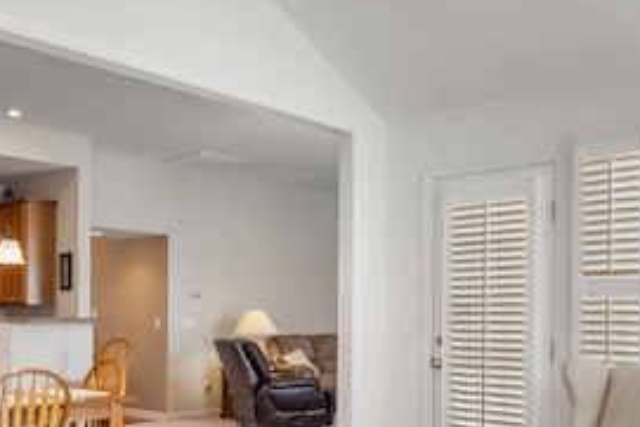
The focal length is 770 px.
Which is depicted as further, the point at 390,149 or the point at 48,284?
the point at 48,284

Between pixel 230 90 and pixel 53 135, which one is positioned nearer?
pixel 230 90

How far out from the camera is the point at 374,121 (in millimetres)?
5004

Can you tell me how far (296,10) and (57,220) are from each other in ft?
14.3

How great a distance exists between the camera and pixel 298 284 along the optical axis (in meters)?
10.3

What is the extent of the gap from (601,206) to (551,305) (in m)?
0.61

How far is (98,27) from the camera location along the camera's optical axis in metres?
3.62

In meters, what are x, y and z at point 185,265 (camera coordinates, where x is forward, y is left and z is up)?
(9.14, 1.53, -0.63)

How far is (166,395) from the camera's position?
898cm

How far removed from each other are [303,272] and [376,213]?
5.47 metres

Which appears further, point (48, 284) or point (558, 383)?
point (48, 284)

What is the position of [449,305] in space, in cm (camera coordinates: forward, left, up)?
(459, -79, -56)

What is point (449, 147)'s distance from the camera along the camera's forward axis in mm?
4716

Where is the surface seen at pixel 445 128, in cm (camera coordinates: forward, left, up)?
(475, -77, 50)

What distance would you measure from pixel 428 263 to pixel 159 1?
81.4 inches

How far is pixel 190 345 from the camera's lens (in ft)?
30.2

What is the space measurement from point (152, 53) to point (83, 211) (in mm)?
4188

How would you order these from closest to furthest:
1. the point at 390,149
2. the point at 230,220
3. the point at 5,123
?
the point at 390,149
the point at 5,123
the point at 230,220

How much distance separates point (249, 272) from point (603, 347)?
251 inches

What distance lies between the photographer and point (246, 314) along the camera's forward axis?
942 cm

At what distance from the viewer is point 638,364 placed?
3485 millimetres

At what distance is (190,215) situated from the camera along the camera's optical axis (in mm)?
9169

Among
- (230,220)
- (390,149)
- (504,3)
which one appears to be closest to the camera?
(504,3)
